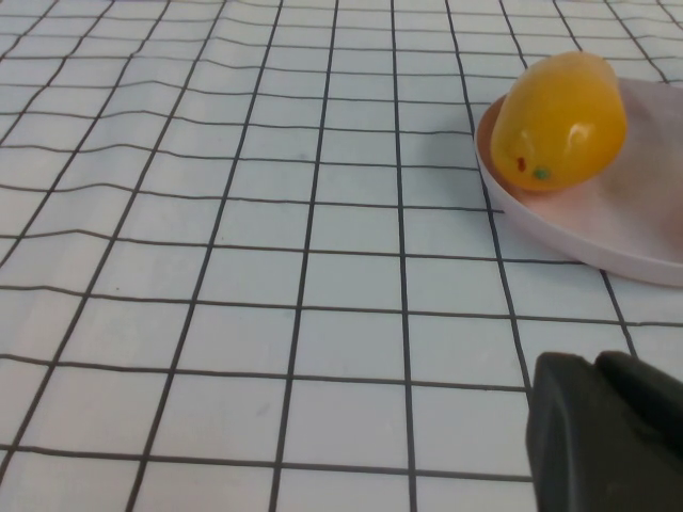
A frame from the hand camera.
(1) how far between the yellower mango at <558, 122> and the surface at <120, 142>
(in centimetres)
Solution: 24.1 cm
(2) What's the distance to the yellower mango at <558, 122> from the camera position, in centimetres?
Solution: 30.3 cm
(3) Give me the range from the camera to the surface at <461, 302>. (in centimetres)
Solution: 28.8 cm
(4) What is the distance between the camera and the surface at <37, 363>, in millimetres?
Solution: 261 mm
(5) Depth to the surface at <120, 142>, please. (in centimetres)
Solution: 37.7 cm
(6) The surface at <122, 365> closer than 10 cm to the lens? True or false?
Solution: false
